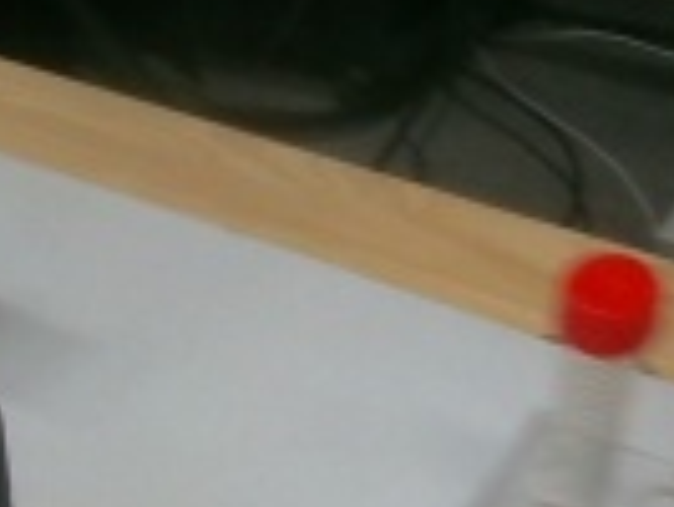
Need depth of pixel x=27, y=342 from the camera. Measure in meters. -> 0.408 m
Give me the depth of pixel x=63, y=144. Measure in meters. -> 0.564 m
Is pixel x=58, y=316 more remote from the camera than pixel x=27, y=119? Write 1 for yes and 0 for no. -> 0
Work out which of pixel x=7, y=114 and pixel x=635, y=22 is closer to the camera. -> Pixel x=7, y=114
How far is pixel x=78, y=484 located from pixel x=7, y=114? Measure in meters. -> 0.293 m
